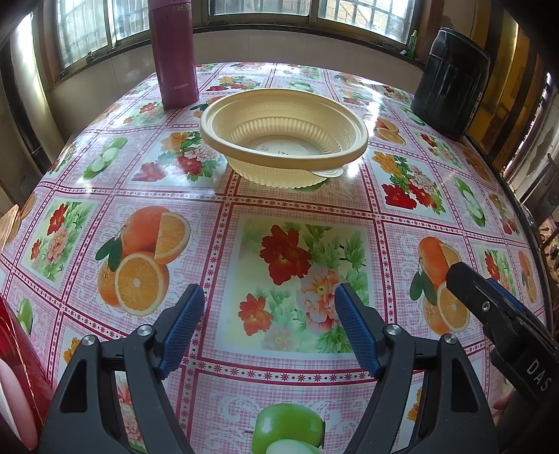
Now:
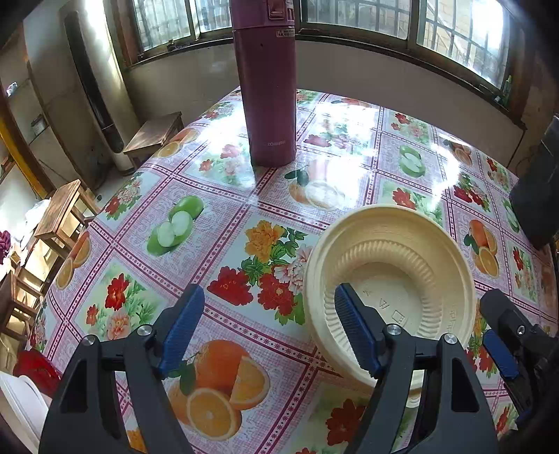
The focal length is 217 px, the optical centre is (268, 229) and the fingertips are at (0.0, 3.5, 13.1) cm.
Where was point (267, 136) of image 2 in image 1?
[173, 82]
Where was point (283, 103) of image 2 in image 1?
[183, 57]
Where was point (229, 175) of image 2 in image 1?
[147, 119]
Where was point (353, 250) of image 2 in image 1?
[246, 126]
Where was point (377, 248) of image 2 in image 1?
[267, 124]
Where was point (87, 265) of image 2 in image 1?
[33, 212]
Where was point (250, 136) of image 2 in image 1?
[161, 87]
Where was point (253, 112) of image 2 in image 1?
[162, 66]
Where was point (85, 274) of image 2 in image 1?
[31, 219]
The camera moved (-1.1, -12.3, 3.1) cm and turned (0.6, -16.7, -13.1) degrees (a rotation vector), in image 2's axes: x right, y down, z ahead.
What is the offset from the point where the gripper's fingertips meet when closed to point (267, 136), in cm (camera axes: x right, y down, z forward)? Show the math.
Match in image 1: (173, 82)
Lens distortion: too large to triangulate
Estimated depth ≈ 23.4 cm
Right of the camera ≈ -0.2 cm
Down from the camera ≈ -10.8 cm
From the fingertips = (right, down, depth) - fingertips = (-0.2, -10.8, 23.4) - (0.0, 3.5, 13.1) = (-0.2, -14.3, 10.3) cm
Is that point where the fingertips would close? no
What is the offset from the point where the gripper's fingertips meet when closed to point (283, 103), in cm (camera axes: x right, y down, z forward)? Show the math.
Match in image 1: (183, 57)
Lens distortion: too large to triangulate
Estimated depth ≈ 20.5 cm
Right of the camera ≈ 1.6 cm
Down from the camera ≈ -13.6 cm
From the fingertips = (right, down, depth) - fingertips = (1.6, -13.6, 20.5) - (0.0, 3.5, 13.1) = (1.6, -17.1, 7.4) cm
Is that point where the fingertips would close? no
